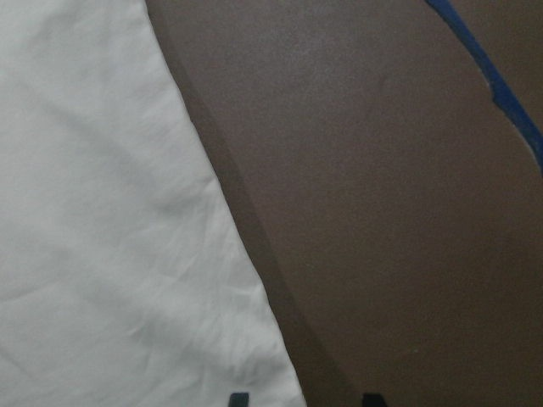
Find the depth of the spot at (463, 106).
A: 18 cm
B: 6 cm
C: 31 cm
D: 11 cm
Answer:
A
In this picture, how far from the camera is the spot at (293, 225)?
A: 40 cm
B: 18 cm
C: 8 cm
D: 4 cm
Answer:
B
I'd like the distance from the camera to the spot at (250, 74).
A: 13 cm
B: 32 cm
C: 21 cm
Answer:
C
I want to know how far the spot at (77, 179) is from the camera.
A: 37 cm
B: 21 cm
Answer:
B
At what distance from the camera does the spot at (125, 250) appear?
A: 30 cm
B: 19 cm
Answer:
B
